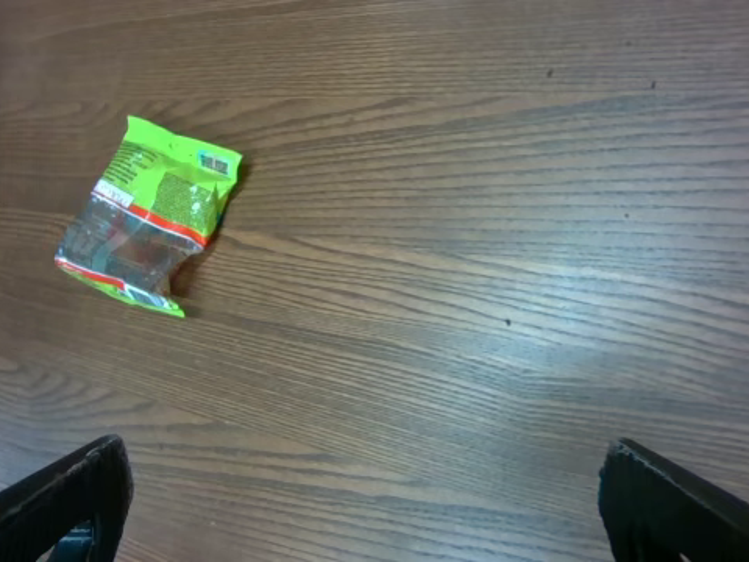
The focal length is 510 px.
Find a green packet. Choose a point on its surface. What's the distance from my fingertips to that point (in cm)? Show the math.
Where the fingertips would meet: at (361, 464), depth ≈ 9.5 cm
Green packet: at (142, 227), depth ≈ 44.5 cm
Ahead = object depth - fingertip depth = 44.5 - 9.5 = 35.0 cm
Right of the fingertips ≈ -19.3 cm
Down from the fingertips ≈ -8.0 cm
Distance = sqrt(ahead^2 + right^2 + down^2) = sqrt(35.0^2 + (-19.3)^2 + (-8.0)^2) = 40.8 cm
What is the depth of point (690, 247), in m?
0.316
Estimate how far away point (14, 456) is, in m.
0.514
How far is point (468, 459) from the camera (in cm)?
34.9
